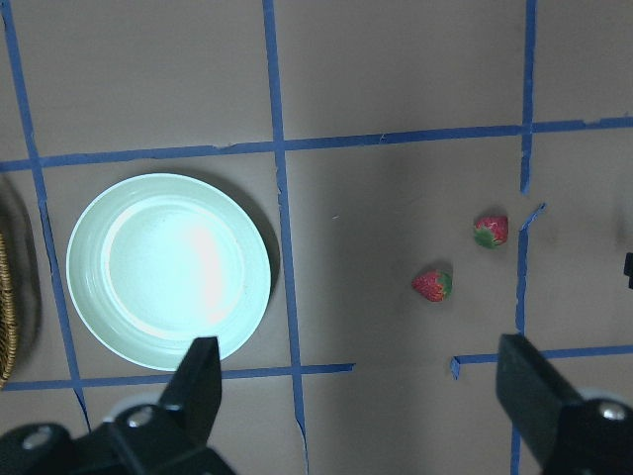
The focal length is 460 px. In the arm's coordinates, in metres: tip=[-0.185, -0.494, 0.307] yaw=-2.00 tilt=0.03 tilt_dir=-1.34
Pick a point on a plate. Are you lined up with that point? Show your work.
Plate: pixel (168, 266)
Spot straight below the gripper: (336, 216)
Offset right in the image ≈ -0.169 m
Offset up in the image ≈ -0.048 m
Image right, in the arm's axes = (cos(yaw), sin(yaw)) = (cos(-2.00), sin(-2.00)) = (-0.416, -0.909)
Image up, in the arm's axes = (-sin(yaw), cos(yaw)) = (0.909, -0.416)
Move = offset right × image right + offset up × image up = -0.169 × (-0.416, -0.909) + (-0.048) × (0.909, -0.416) = (0.027, 0.174) m
Goal = tip + move = (-0.185, -0.494) + (0.027, 0.174) = (-0.158, -0.320) m
Distance to move = √(0.027² + 0.174²) = 0.176 m
Lined up (within 0.02 m)? 0.176 ≥ 0.02, so no
